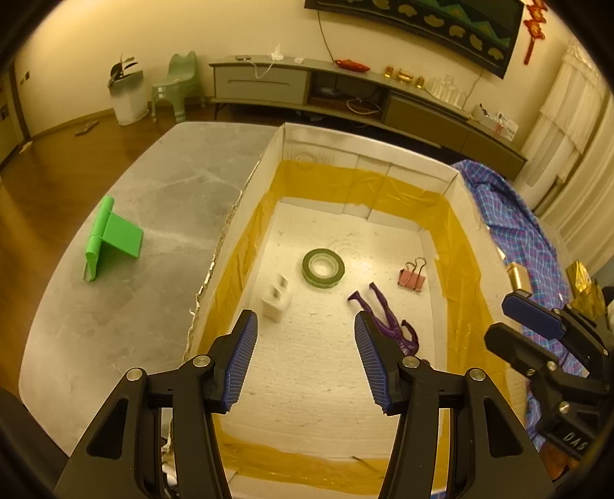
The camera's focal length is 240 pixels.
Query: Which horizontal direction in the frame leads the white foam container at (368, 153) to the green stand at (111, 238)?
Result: left
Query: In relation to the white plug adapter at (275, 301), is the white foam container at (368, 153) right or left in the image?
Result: right
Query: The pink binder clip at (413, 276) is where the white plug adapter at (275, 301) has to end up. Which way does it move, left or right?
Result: right
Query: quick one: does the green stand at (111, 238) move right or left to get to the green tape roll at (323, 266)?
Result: right
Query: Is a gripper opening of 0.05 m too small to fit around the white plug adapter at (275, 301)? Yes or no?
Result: No
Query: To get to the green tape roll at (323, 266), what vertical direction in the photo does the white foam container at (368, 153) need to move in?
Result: down
